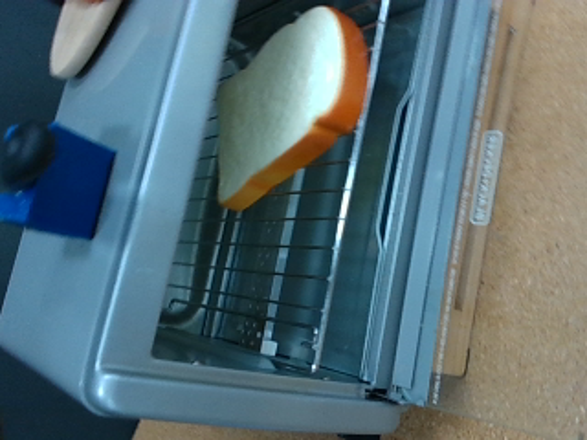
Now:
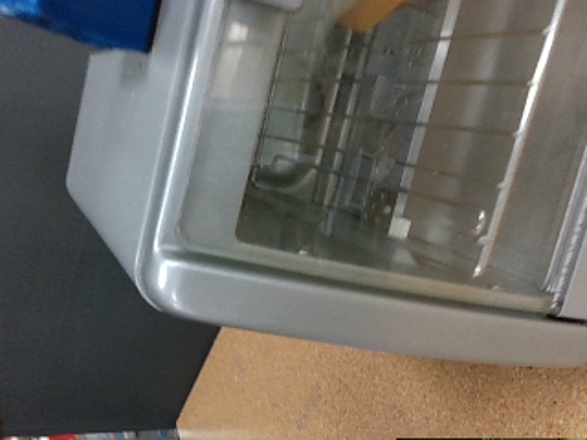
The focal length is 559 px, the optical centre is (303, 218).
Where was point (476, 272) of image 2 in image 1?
[312, 369]
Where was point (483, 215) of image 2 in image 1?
[316, 331]
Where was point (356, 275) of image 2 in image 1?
[232, 376]
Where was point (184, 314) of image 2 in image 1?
[117, 412]
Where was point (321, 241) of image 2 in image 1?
[209, 356]
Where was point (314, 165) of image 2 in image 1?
[202, 305]
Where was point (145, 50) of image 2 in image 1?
[89, 238]
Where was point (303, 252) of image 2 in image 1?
[196, 363]
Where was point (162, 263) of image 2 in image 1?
[102, 377]
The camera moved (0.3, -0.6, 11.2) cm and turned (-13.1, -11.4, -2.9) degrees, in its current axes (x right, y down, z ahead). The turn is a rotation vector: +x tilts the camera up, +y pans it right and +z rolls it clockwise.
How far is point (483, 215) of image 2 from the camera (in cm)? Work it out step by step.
In image 1: (316, 331)
Lens distortion: small
Without the rotation = (316, 331) rotated by (13.1, 11.4, 2.9) degrees = (426, 206)
Disparity in x = 426 - 483 = -57 px
Pixels from centre = 426 - 303 = 123 px
Depth = (focal length * move right - pixels from centre * move ahead) / disparity = (559 * 0.3 - 123 * 11.2) / (-57) = (167.7 - 1377.6) / (-57) = -1209.9 / (-57) = 21.2 cm
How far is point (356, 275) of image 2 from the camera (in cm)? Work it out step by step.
In image 1: (232, 376)
Lens distortion: small
Without the rotation = (232, 376) rotated by (13.1, 11.4, 2.9) degrees = (340, 242)
Disparity in y = 242 - 275 = -33 px
Pixels from centre = 242 - 218 = 24 px
Depth = (focal length * move down - pixels from centre * move ahead) / disparity = (559 * (-0.6) - 24 * 11.2) / (-33) = (-335.4 - 268.8) / (-33) = -604.2 / (-33) = 18.3 cm
